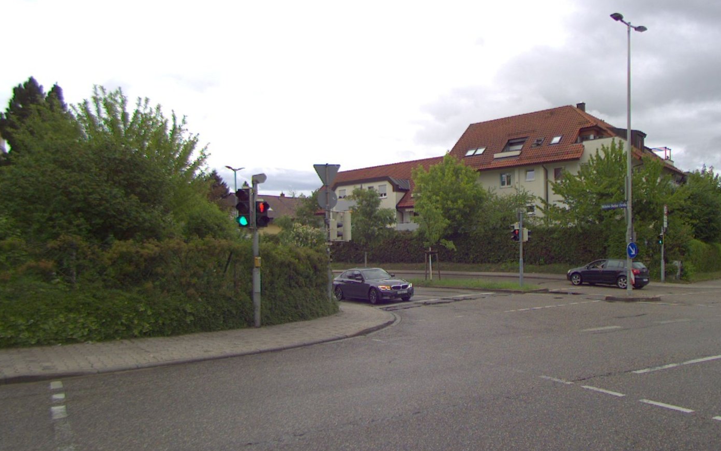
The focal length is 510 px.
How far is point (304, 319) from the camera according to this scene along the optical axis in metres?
11.7

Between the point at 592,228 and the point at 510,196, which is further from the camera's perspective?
the point at 510,196

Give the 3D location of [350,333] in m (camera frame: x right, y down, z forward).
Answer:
(-0.18, 2.08, 10.17)

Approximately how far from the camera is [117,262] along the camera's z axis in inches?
380

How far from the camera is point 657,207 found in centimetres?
3330

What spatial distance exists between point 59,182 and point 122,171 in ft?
4.47

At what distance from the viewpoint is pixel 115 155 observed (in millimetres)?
10577

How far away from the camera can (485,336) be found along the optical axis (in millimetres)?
9461

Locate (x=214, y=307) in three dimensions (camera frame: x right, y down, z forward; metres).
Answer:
(-2.96, 1.61, 10.54)

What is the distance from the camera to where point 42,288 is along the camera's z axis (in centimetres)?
881

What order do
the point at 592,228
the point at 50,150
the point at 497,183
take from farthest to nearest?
the point at 497,183, the point at 592,228, the point at 50,150

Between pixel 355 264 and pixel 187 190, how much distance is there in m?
33.4

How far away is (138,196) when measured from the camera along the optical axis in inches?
449

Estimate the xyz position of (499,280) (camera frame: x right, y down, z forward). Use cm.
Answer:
(672, 253, 2405)

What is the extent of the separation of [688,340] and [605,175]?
2502 cm

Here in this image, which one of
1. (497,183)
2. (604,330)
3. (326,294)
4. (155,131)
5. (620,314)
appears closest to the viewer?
(604,330)

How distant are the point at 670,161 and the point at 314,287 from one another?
2037 inches

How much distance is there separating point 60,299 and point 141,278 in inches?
52.0

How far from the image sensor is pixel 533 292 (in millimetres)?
20092

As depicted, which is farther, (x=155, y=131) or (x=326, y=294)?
(x=326, y=294)

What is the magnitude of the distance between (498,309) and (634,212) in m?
21.7

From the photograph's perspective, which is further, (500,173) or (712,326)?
(500,173)

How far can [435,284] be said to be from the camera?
26336mm
